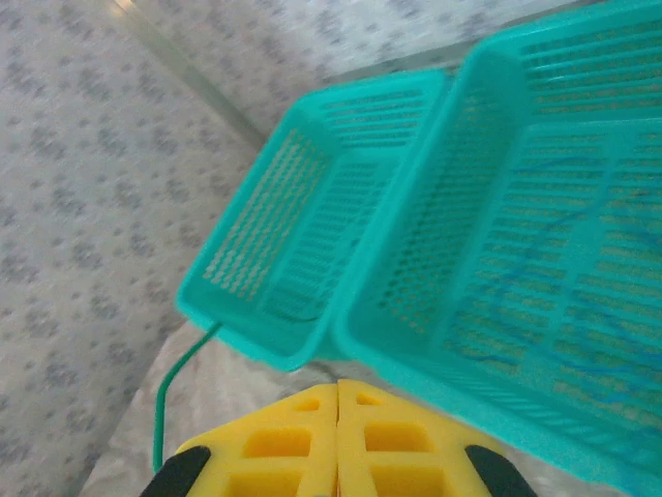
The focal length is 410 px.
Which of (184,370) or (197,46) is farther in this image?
(197,46)

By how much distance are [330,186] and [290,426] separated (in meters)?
0.55

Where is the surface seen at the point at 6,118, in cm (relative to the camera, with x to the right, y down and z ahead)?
(-44.3, -17.7, 54.4)

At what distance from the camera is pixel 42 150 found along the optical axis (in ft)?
1.89

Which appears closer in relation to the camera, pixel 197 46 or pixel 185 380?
pixel 185 380

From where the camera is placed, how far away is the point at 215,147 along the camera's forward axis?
0.77m

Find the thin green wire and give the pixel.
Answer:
[160,409]

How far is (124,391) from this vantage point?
690mm

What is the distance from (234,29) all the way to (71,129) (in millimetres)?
285

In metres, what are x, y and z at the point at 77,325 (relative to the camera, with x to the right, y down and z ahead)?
(-0.400, 0.120, 0.627)

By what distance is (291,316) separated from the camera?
1.700 feet

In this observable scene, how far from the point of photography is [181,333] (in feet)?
2.13

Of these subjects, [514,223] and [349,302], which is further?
[514,223]

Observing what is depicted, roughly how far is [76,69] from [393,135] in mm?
481

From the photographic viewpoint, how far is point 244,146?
81.4 centimetres

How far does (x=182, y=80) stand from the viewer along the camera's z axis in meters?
0.71

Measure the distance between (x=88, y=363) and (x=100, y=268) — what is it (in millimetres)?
155

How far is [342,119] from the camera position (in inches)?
22.14
